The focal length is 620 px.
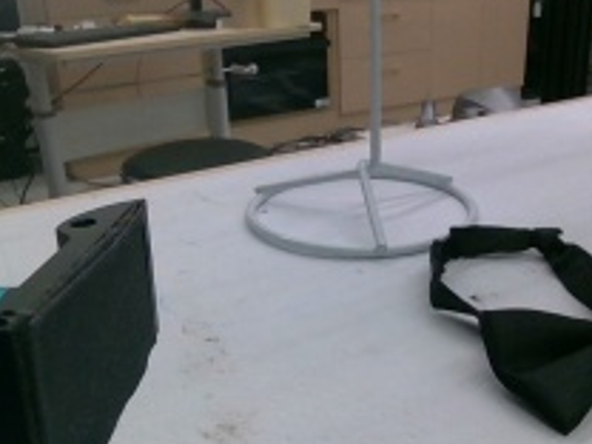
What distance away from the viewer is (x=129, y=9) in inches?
97.02

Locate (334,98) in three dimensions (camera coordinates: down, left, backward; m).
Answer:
(-0.623, -0.197, -3.096)

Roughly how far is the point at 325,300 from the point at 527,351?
95 millimetres

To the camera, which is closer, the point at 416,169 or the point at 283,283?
the point at 283,283

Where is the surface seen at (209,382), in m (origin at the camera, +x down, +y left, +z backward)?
(0.058, 0.031, -0.225)

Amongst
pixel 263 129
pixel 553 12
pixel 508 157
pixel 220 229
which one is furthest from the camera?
pixel 263 129

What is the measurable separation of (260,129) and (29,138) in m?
1.009

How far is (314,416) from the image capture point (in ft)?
0.671

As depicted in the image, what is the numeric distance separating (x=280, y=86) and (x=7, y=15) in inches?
59.81

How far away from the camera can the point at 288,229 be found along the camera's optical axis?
0.356 m

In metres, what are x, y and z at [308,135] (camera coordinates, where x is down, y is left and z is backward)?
(-0.437, -0.069, -3.104)

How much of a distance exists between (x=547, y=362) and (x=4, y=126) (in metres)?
2.748

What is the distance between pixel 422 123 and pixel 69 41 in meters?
1.999

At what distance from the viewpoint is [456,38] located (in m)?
3.240

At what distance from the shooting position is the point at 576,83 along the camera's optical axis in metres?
1.476

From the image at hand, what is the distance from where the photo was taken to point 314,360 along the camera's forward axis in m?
0.234

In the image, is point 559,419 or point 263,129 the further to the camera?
point 263,129

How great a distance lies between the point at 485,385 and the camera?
0.700 feet

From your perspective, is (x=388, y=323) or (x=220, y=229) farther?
(x=220, y=229)

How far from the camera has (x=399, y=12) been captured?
9.906ft

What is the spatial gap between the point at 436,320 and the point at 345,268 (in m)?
0.061

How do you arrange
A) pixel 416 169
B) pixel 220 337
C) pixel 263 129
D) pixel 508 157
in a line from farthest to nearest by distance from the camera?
pixel 263 129, pixel 508 157, pixel 416 169, pixel 220 337

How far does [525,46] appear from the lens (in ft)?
11.542
